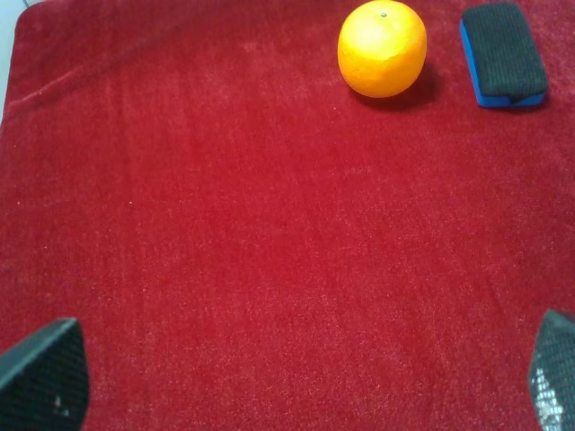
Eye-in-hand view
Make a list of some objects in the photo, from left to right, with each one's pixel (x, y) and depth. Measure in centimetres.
- orange fruit: [382, 44], 43.5 cm
- black and blue eraser: [506, 65], 46.3 cm

